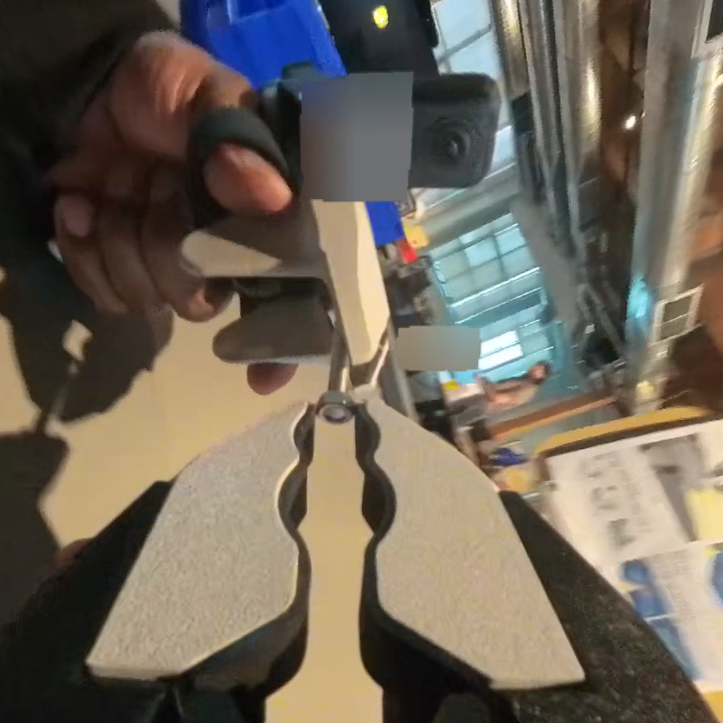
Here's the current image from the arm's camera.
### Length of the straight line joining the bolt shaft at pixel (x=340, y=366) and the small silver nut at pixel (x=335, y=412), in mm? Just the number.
16

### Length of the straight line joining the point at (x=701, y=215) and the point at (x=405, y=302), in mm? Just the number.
2480

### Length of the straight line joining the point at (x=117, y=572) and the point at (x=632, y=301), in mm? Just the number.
5325

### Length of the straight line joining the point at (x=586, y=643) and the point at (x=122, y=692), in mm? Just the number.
60

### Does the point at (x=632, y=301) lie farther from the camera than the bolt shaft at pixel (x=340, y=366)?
yep

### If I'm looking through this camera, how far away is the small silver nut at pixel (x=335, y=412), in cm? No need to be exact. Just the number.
14

